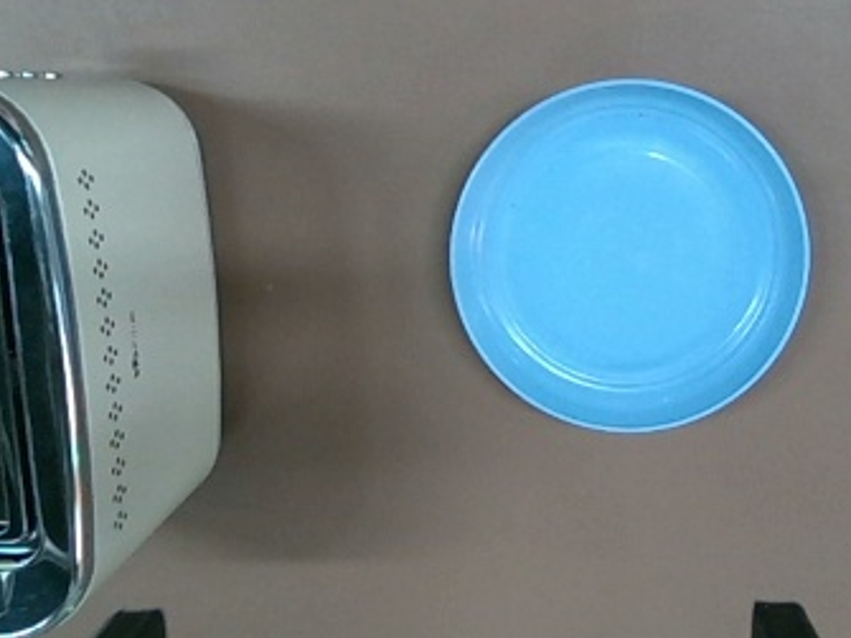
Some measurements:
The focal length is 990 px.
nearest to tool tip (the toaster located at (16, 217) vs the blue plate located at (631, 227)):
The toaster.
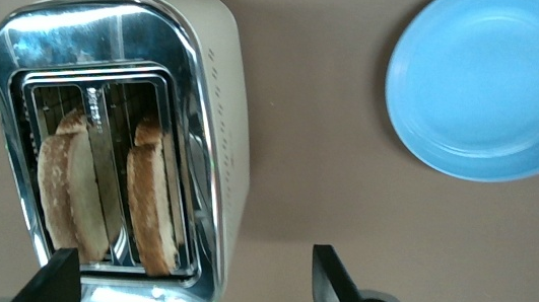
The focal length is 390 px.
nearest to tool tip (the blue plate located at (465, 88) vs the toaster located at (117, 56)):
The toaster.
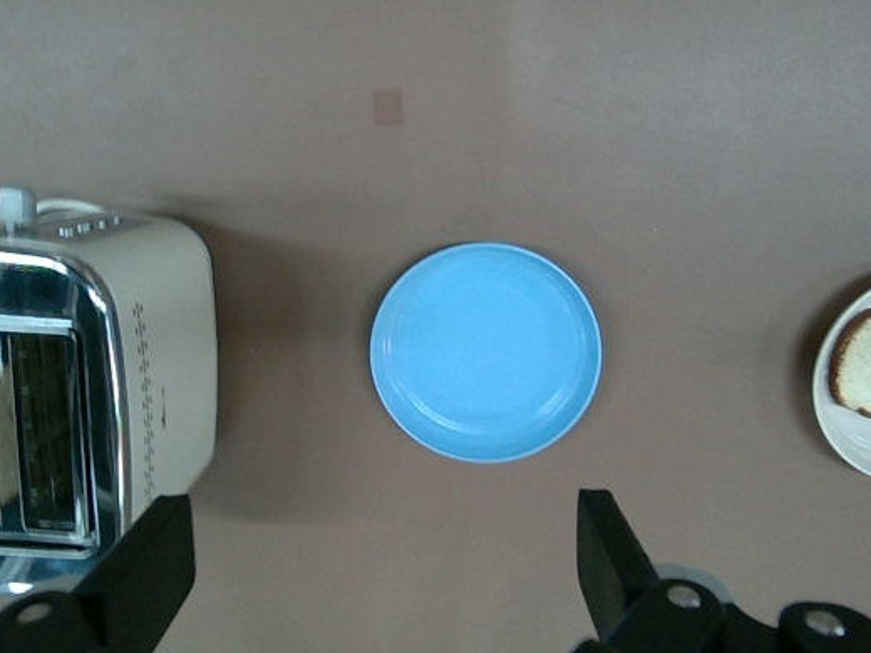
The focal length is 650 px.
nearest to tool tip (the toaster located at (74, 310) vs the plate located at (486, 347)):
The toaster.
